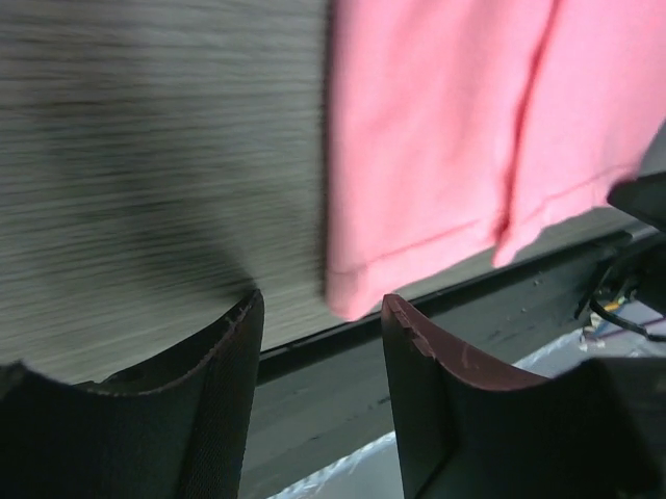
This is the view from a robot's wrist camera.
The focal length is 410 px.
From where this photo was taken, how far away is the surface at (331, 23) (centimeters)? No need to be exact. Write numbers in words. eleven centimetres
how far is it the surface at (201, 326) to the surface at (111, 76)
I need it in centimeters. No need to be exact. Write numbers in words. eight centimetres
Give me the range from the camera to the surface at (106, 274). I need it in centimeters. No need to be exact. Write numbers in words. eleven centimetres
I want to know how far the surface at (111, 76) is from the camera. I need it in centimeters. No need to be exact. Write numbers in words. nine centimetres
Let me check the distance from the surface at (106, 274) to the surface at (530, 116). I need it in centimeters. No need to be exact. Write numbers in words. seventeen centimetres
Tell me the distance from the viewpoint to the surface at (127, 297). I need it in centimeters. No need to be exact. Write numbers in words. twelve centimetres
